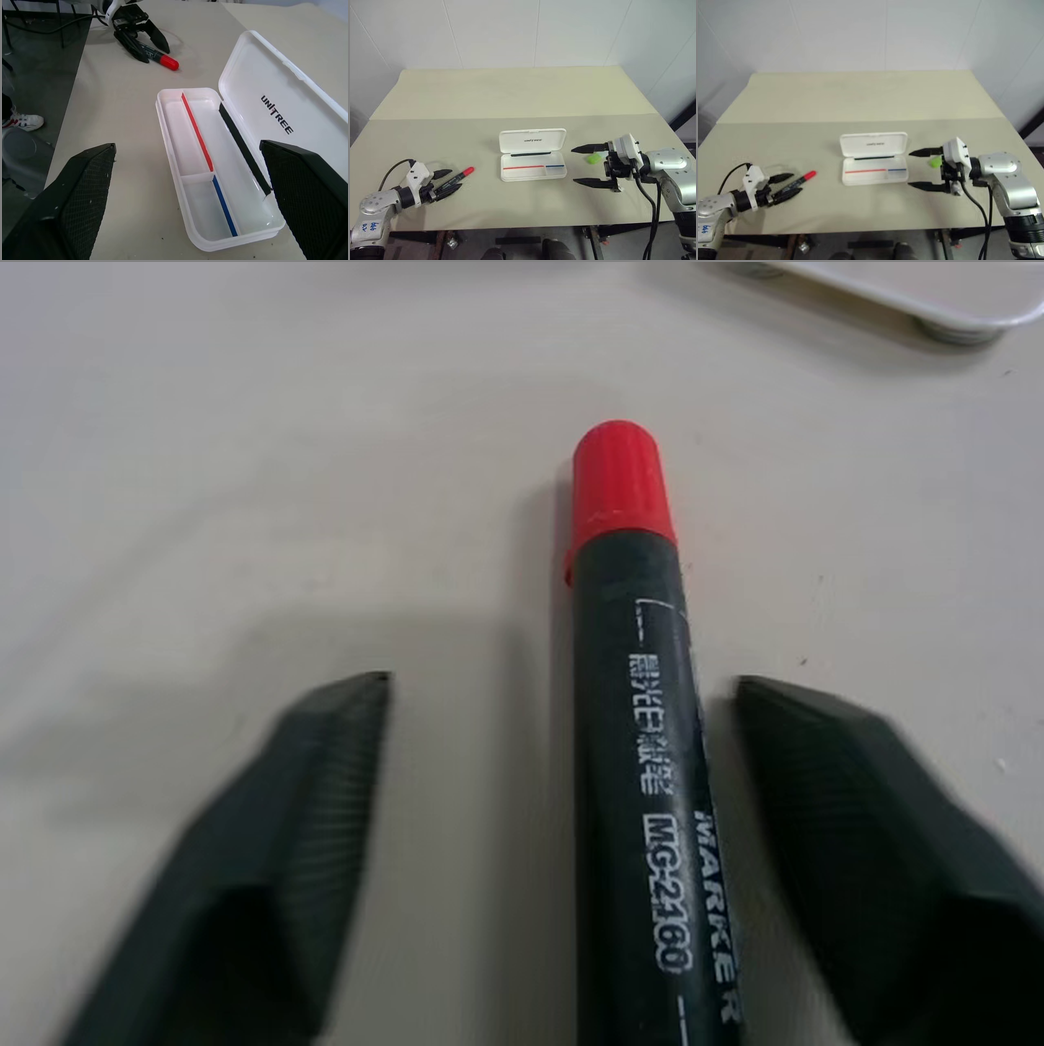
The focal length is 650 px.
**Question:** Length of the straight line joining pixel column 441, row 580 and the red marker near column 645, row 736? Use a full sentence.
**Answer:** The segment joining pixel column 441, row 580 and the red marker near column 645, row 736 has a length of 5.3 centimeters.

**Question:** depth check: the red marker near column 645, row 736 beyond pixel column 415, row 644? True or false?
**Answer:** False

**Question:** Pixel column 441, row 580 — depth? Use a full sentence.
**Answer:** Along the camera's viewing axis, pixel column 441, row 580 is 11.8 centimeters out.

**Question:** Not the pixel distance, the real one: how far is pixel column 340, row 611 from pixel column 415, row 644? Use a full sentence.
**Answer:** A straight line from pixel column 340, row 611 to pixel column 415, row 644 would be 1.6 centimeters long.

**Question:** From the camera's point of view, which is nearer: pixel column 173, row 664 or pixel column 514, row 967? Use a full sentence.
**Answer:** Between pixel column 173, row 664 and pixel column 514, row 967, the one more in the foreground is pixel column 514, row 967.

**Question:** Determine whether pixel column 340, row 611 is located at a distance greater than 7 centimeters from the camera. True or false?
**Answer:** True

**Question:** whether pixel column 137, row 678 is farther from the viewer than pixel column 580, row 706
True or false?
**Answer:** True

